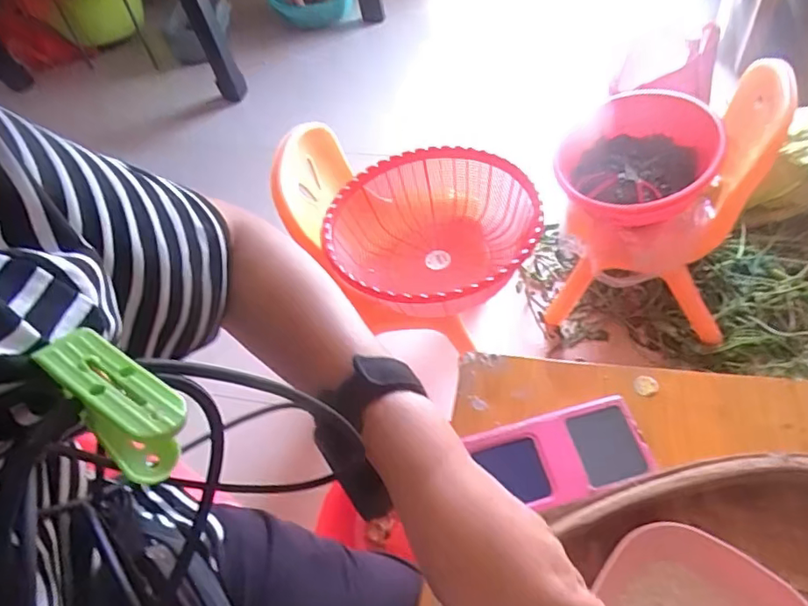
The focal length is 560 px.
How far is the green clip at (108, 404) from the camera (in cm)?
18.2
